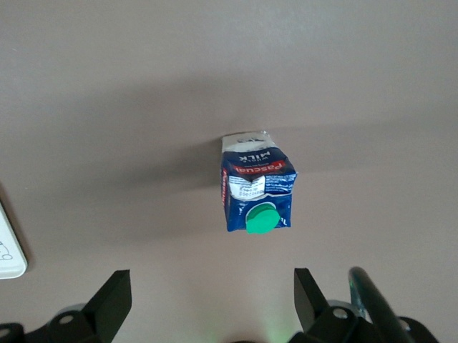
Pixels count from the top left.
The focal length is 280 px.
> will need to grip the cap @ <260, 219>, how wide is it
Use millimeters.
Maybe 32 millimeters.
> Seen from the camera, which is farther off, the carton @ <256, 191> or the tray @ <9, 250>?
The tray.
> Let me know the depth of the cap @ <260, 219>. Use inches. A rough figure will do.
10 inches from the camera.
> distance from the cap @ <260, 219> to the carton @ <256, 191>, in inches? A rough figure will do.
approx 1 inch
